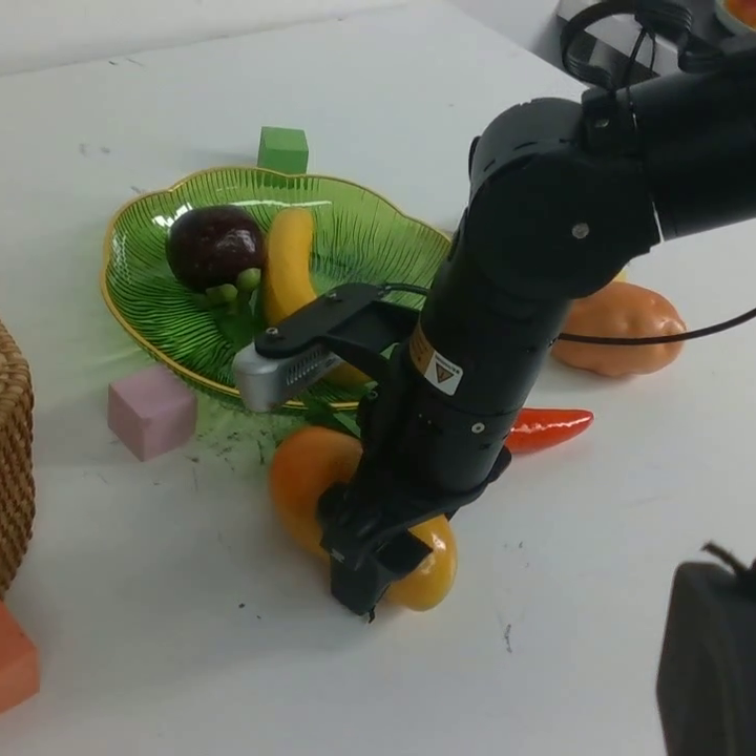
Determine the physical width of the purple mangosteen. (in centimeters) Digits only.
6.1
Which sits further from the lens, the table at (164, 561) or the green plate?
green plate
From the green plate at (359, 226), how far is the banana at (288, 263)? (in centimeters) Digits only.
9.5
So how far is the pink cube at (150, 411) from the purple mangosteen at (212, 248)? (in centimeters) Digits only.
12.9
